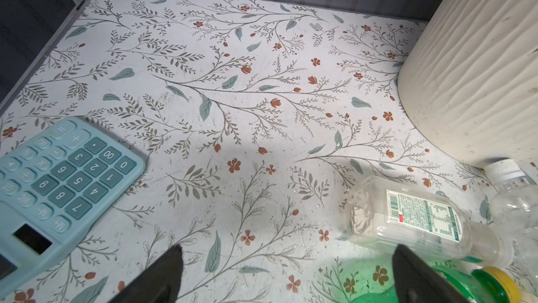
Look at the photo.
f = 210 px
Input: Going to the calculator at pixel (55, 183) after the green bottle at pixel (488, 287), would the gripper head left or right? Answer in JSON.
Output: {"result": "left"}
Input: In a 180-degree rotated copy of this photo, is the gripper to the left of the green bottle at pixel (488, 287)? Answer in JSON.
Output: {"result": "no"}
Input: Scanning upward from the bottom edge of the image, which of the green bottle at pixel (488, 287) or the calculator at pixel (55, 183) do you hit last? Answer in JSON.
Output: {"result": "the calculator"}
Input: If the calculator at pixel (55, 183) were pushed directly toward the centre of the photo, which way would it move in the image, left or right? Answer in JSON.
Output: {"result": "right"}
